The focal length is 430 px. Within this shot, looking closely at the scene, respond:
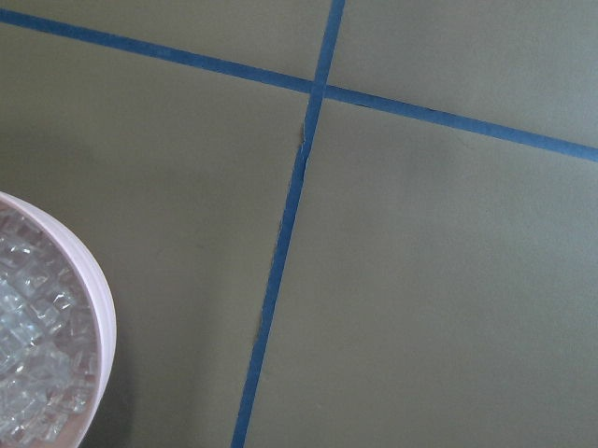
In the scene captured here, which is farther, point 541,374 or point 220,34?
point 541,374

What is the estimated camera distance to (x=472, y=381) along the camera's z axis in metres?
0.35

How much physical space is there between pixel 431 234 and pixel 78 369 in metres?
0.27

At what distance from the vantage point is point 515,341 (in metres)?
0.35

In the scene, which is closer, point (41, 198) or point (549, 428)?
point (41, 198)

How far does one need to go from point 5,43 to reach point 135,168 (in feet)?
0.44

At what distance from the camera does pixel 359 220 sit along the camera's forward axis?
341mm

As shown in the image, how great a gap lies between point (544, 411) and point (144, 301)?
33.6 centimetres

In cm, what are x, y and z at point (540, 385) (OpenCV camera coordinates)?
(19.7, 13.4, 35.3)

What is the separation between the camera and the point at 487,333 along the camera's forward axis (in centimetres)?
34.9

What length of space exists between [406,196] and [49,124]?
0.925 feet

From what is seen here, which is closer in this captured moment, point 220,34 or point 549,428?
point 220,34

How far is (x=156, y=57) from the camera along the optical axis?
33.0 cm

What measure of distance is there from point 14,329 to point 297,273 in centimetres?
19.5

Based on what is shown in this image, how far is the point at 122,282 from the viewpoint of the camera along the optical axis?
33.7 centimetres

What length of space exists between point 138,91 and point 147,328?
0.604ft

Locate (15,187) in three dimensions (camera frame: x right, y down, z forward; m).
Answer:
(-0.219, -0.027, 0.331)

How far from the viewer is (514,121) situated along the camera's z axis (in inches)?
13.45

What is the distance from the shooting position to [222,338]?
342 millimetres

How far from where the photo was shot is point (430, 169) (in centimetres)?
34.1

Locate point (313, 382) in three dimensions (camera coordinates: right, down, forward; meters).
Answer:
(0.011, 0.128, 0.346)
